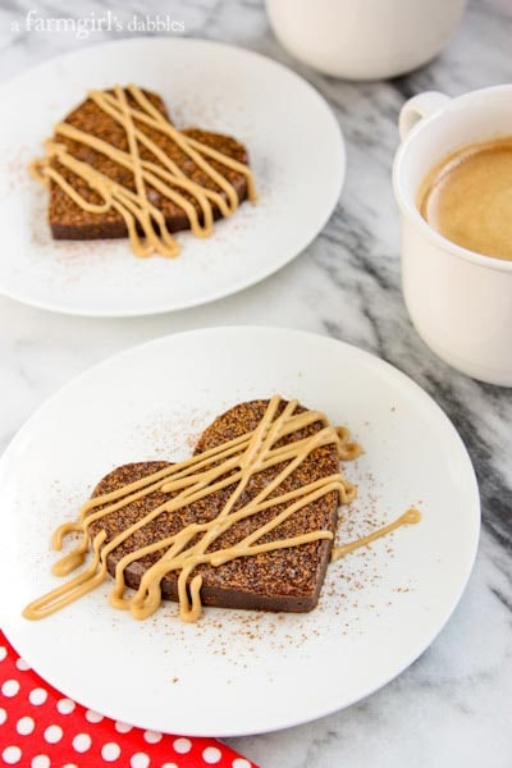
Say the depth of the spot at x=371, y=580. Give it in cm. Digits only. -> 54.3
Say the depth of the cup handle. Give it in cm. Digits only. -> 58.6
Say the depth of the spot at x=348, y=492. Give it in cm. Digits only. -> 56.5
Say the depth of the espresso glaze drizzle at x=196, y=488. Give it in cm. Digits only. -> 56.1
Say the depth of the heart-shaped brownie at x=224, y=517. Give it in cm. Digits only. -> 55.0
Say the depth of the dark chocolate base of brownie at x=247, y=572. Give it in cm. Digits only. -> 53.7
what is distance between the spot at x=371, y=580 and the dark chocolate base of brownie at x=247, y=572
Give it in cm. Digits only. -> 4.1
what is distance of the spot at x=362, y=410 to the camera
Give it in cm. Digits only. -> 58.8
